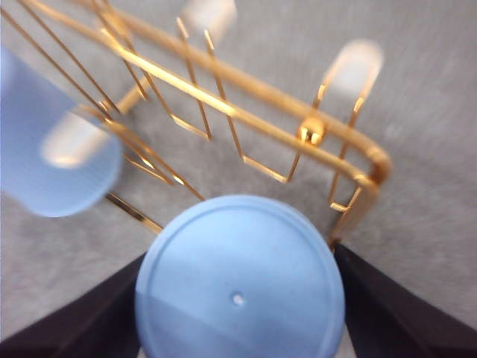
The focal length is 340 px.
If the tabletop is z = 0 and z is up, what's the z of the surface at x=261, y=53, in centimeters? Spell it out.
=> Zero centimetres
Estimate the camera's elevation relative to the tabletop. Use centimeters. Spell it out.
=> Twenty-seven centimetres
